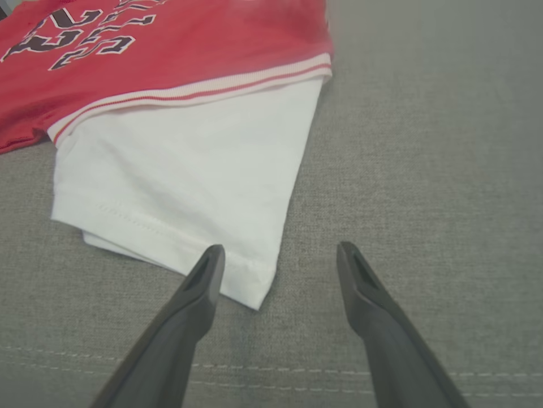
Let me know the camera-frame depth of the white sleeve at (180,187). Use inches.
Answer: 5.0 in from the camera.
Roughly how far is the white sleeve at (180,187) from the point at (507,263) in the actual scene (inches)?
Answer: About 5.3 in.
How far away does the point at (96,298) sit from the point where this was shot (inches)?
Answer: Maybe 4.7 in.
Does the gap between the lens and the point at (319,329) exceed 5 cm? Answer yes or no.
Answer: Yes.
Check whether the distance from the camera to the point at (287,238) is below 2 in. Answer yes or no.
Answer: No.
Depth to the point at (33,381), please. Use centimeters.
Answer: The camera is 11.1 cm from the point at (33,381).
